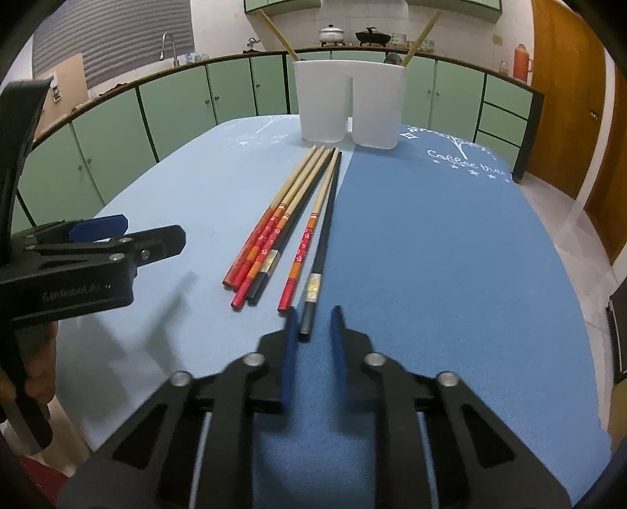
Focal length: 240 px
Between the spot at (439,115) and the spot at (228,432), which is at greater depth?
The spot at (439,115).
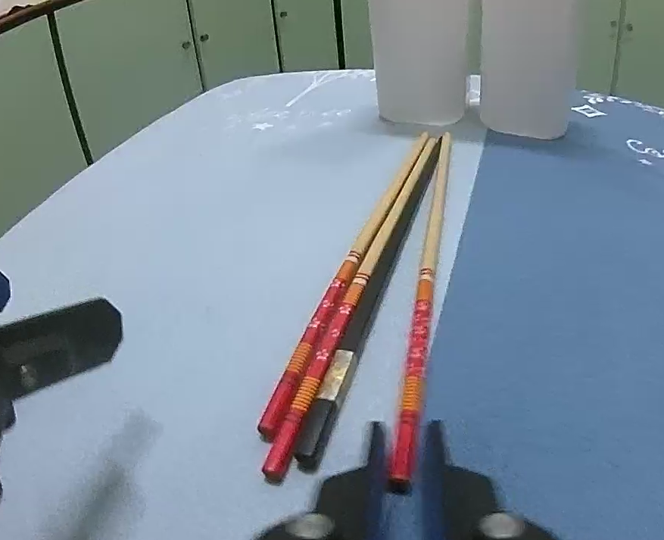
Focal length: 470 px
Between the spot at (238,505) and the spot at (539,204), which is at greater depth?
The spot at (539,204).
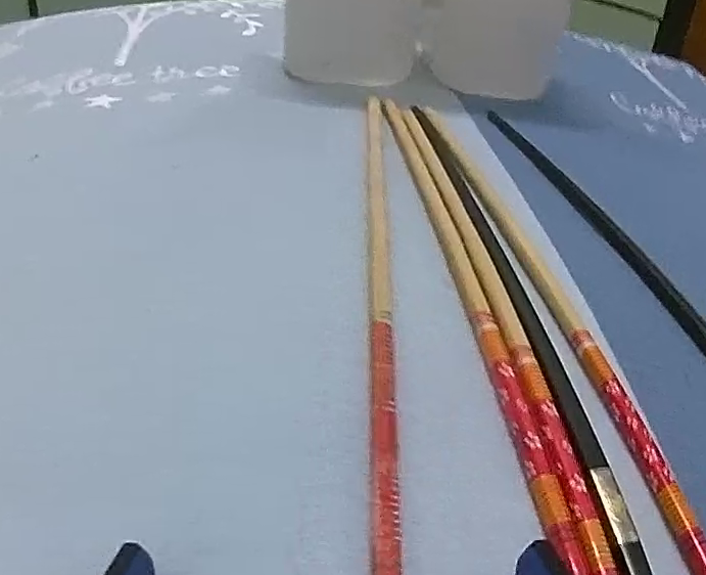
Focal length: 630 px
Between the spot at (514,372) and the spot at (227,26), which is at greater depth?
The spot at (227,26).
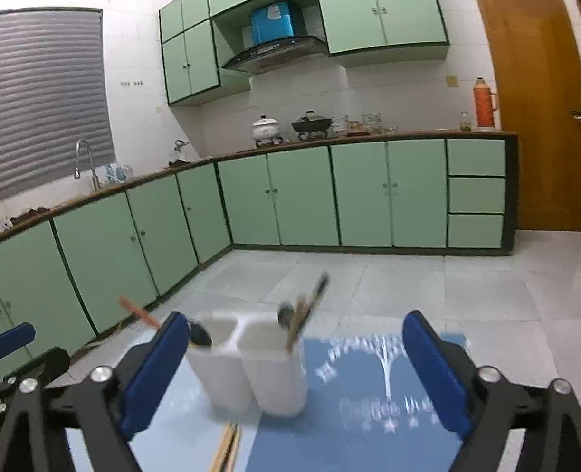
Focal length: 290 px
Between the spot at (404,109) and the spot at (445,277), which is at greater depth?
The spot at (404,109).
